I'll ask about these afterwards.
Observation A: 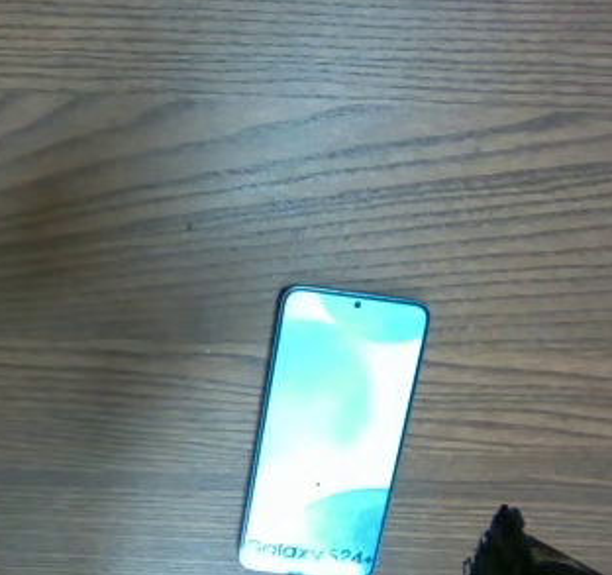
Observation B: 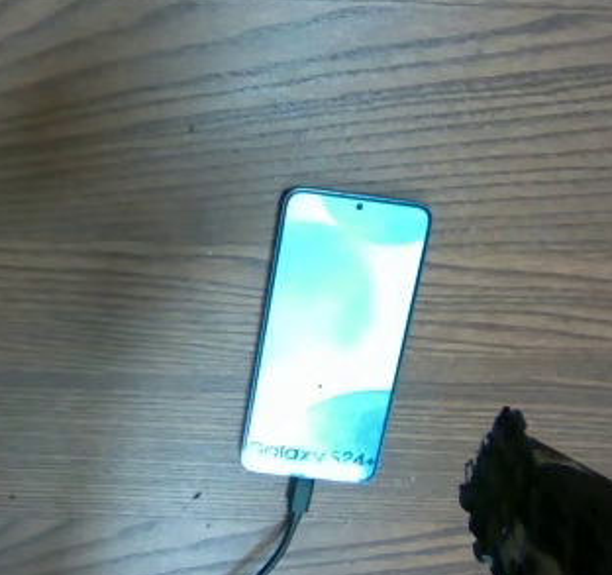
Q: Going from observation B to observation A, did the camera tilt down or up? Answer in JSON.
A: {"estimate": "up"}
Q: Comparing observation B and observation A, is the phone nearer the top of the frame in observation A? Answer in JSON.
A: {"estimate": "no"}
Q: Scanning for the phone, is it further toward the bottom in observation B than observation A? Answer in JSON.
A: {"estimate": "no"}
